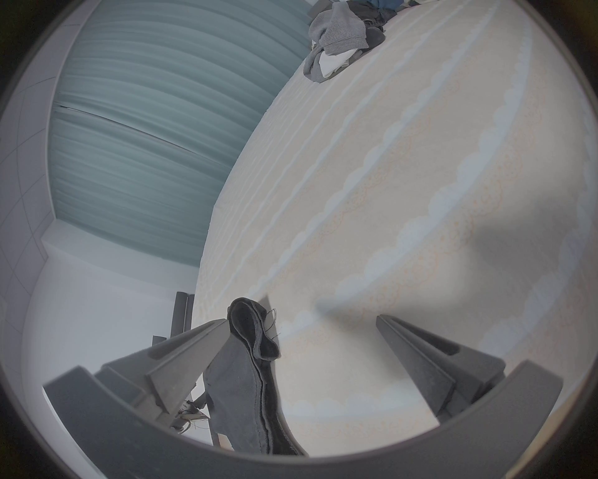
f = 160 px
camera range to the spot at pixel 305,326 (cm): 13.1
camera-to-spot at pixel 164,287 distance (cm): 172.0
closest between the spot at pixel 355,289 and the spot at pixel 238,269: spot at pixel 355,289
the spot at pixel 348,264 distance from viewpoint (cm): 11.9
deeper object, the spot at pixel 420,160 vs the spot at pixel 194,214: spot at pixel 194,214
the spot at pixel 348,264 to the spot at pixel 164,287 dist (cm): 249.6
